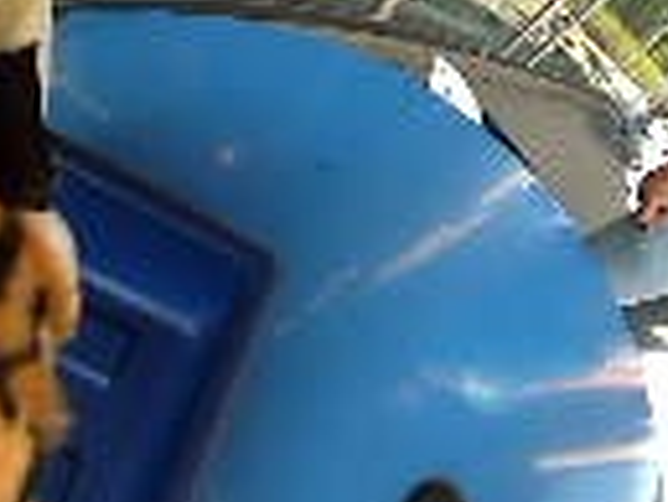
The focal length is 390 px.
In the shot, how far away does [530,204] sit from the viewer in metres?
0.53

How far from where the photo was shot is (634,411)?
0.46 meters

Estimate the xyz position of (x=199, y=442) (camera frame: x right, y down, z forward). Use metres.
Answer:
(-0.051, 0.071, 0.132)

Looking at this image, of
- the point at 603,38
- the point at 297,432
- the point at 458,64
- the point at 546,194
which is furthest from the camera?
the point at 603,38

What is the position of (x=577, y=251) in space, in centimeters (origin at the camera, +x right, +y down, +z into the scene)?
(38.4, -0.6, 55.4)

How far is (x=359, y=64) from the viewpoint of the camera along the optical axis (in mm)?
484

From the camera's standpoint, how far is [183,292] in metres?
0.22

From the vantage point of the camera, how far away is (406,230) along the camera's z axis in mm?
379

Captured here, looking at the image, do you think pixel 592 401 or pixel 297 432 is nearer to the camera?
pixel 297 432

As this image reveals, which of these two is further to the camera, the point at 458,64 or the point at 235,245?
the point at 458,64

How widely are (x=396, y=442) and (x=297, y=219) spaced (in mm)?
194

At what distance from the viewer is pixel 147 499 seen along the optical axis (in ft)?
0.59

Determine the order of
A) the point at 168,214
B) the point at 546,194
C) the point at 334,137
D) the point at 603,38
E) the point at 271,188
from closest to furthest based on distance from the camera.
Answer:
the point at 168,214 < the point at 271,188 < the point at 334,137 < the point at 546,194 < the point at 603,38

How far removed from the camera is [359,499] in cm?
24.1

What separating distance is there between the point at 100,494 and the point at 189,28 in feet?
1.37

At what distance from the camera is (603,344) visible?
483mm

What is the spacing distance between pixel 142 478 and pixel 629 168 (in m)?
4.51

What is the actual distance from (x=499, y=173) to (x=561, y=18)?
12.547ft

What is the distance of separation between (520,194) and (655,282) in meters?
0.41

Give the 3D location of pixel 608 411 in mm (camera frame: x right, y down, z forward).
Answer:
(370, 210, 427)

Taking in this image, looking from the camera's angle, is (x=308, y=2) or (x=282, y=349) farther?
(x=308, y=2)

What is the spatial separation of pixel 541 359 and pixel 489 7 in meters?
3.49

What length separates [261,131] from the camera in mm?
349
